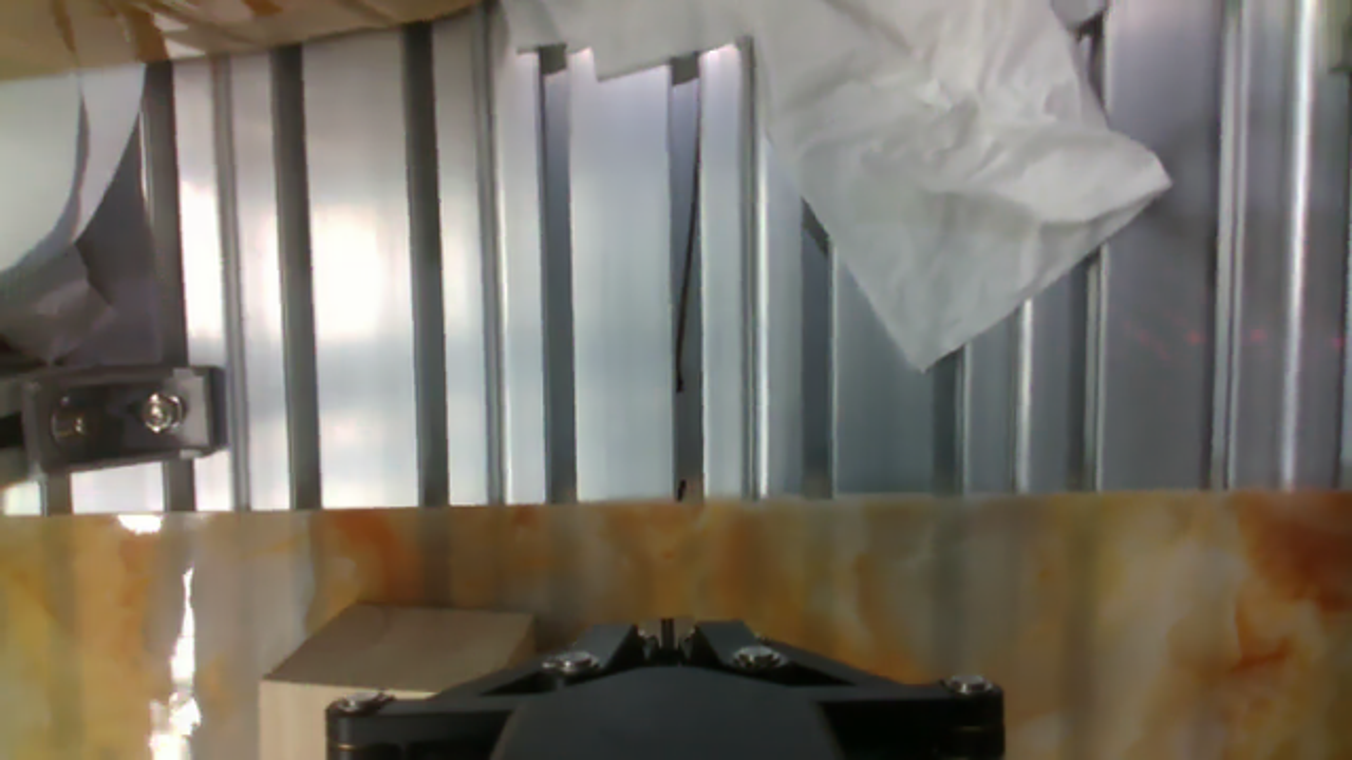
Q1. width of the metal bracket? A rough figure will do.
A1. 1 in

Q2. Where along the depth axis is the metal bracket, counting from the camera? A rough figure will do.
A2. 11 in

